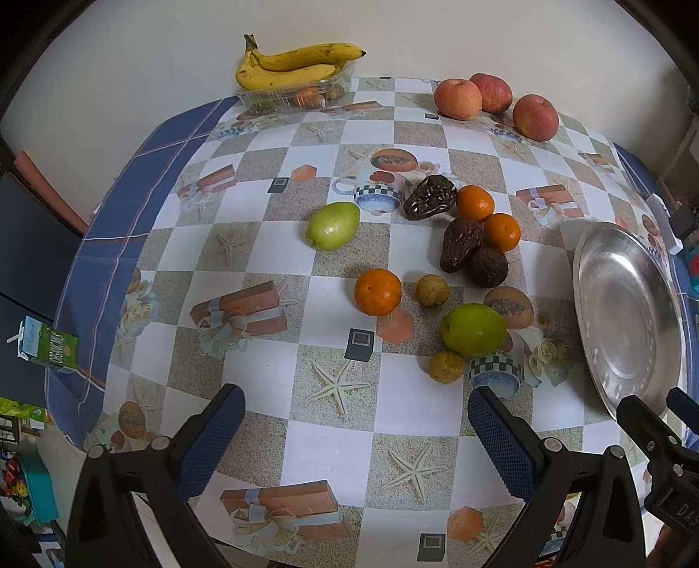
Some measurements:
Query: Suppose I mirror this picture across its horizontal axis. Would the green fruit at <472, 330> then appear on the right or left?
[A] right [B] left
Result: [A] right
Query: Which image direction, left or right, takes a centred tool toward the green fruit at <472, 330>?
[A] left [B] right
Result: [B] right
